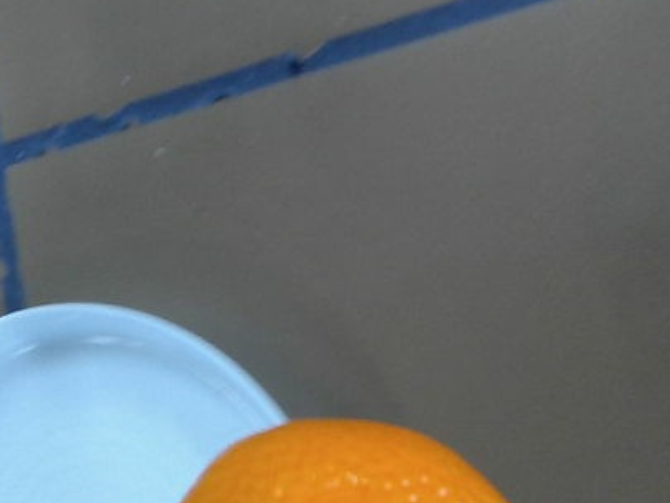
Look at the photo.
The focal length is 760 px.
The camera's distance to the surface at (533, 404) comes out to 0.243 meters.
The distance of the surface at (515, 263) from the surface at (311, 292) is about 0.067 meters.
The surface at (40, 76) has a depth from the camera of 0.291 meters.
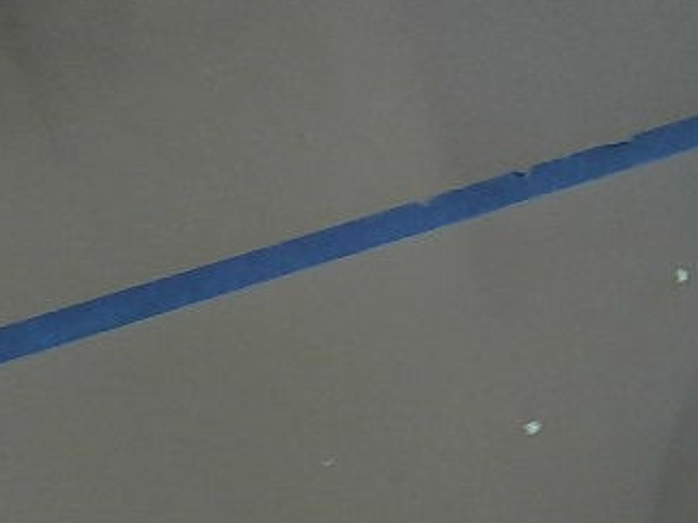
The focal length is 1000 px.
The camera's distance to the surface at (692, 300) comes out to 0.305 meters.
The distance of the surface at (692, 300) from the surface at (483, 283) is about 0.066 meters.
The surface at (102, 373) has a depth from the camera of 0.286 meters.
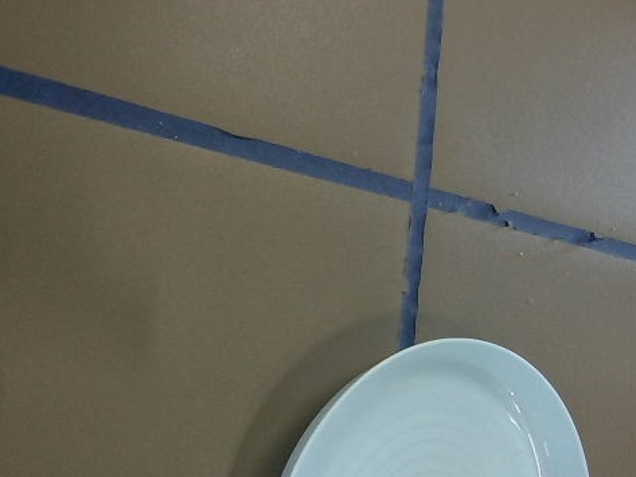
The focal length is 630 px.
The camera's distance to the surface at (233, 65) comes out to 0.255 meters.
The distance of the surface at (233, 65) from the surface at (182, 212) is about 0.065 meters.
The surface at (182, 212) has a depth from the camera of 0.239 meters.
